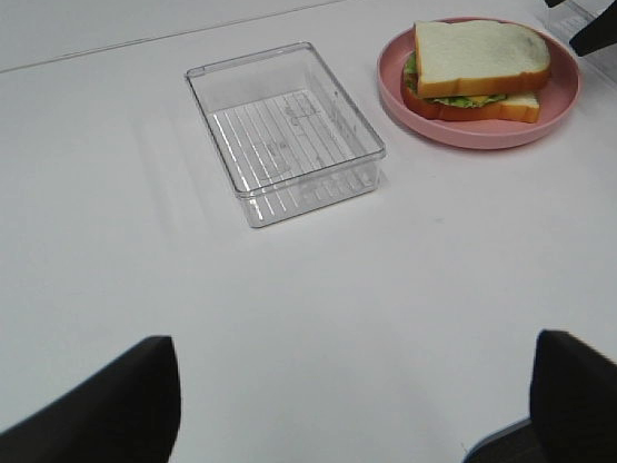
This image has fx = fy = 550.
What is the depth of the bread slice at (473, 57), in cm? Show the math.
Real size ≈ 13.1 cm
Endpoints: (417, 60), (548, 54)
Apparent size = √((548 − 417)² + (60 − 54)²) = 131 px
Distance = focal length × real size / apparent size = 550 × 13.1 / 131 = 55.0 cm
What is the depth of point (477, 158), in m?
0.530
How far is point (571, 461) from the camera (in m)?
0.103
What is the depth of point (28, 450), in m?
0.075
